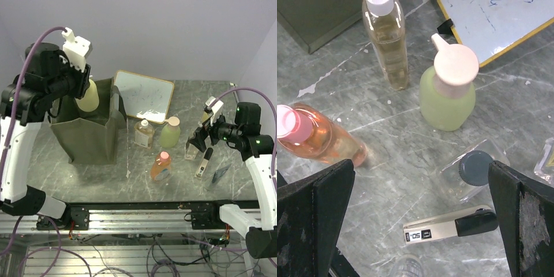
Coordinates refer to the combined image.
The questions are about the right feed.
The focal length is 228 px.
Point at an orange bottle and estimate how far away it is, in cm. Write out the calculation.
Location: (315, 135)
Edges: (300, 157), (328, 118)
Span in pixels = √((328 − 300)² + (157 − 118)²) = 48 px
Actual span ≈ 4.9 cm
Depth = focal length × actual span / span in pixels = 228 × 4.9 / 48 = 23.3 cm
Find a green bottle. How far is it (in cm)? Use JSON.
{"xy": [448, 92], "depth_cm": 25.9}
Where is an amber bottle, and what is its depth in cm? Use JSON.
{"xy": [388, 46], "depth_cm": 28.7}
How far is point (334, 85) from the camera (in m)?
0.418
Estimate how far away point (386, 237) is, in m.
0.375
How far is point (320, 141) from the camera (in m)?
0.232
